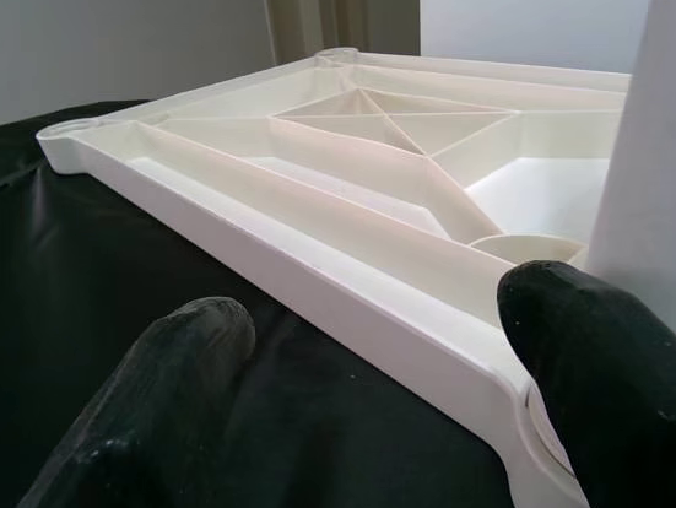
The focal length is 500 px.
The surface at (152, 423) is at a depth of 2.5 inches.
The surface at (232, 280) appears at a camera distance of 8.5 inches.
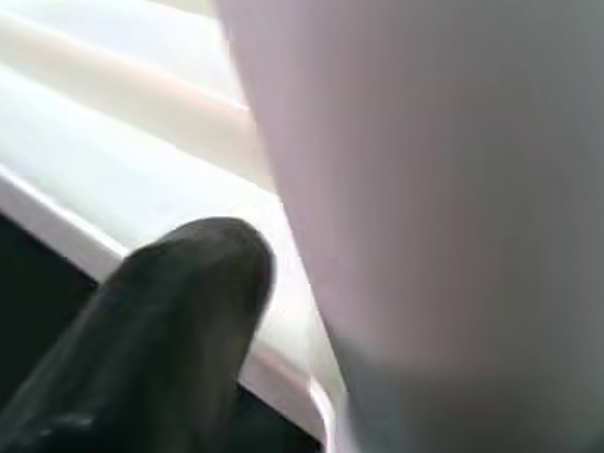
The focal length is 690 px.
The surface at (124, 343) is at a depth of 2.7 inches.
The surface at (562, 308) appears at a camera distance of 2.4 inches.
